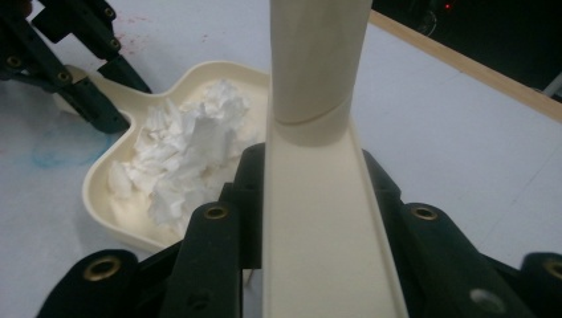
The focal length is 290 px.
Estimate depth: the brush at pixel (321,199). [inches] Just the number. 3.1
I need the actual distance from the brush at pixel (321,199) to pixel (322,229), not the on-screen one. [inches] Just the number. 0.4
Give me the direct distance from pixel (114,171) to the counter at pixel (451,133). [inches] Just the number. 10.7
